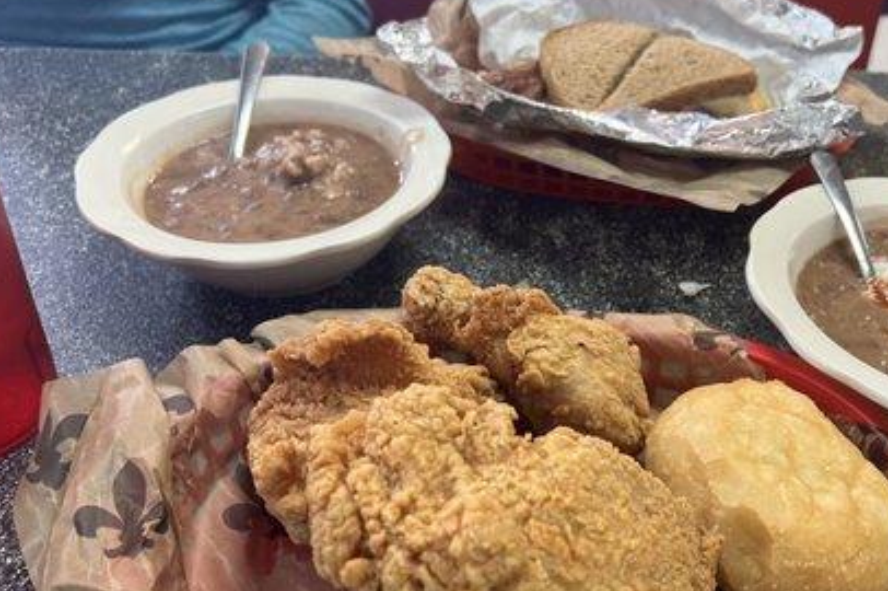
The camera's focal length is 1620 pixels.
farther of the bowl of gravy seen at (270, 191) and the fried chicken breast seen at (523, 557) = the bowl of gravy
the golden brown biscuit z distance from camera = 22.2 inches
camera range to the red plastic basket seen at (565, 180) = 30.9 inches
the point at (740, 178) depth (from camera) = 30.0 inches
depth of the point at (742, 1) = 36.4 inches
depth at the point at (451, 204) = 30.9 inches
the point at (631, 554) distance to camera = 20.4 inches
